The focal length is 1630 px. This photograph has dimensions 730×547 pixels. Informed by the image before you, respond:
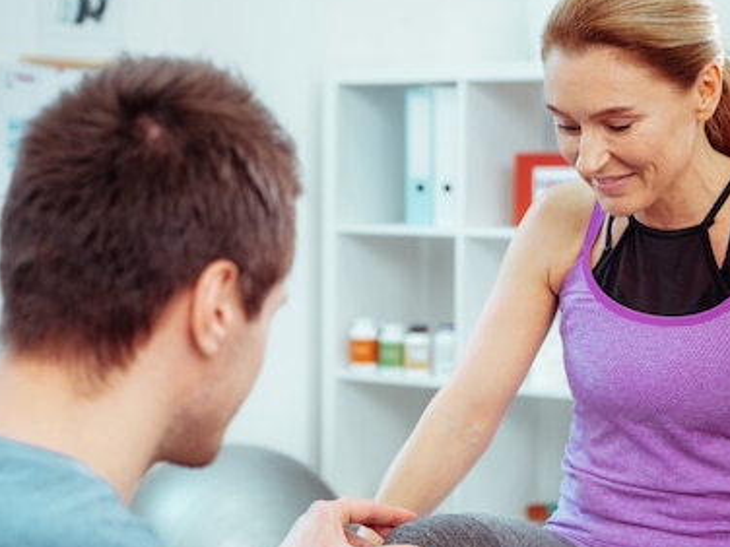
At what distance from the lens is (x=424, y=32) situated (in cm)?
327

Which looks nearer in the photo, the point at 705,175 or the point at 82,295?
the point at 82,295

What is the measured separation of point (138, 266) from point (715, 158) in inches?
34.8

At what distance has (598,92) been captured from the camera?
1.53 metres

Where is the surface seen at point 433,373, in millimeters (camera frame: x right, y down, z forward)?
(129, 187, 3034)

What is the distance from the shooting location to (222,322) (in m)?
0.90

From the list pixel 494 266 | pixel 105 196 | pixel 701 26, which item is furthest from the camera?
pixel 494 266

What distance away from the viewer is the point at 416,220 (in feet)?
10.1

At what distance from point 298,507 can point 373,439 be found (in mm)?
533

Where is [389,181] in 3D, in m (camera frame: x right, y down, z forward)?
(0.05, -0.18, 3.25)

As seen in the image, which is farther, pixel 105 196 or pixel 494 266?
pixel 494 266

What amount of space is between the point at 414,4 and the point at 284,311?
667mm

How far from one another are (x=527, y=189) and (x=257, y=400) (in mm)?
710

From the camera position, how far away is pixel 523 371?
1725 mm

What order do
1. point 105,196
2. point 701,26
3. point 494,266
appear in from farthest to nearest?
point 494,266, point 701,26, point 105,196

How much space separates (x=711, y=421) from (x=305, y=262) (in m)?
1.70

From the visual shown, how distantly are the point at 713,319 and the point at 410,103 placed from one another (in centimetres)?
153

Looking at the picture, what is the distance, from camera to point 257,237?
0.90m

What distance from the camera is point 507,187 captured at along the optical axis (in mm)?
3066

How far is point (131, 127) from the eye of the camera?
0.88 m

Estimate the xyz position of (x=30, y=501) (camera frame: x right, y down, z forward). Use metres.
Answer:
(-0.16, 0.11, 0.79)

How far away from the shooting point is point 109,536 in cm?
78
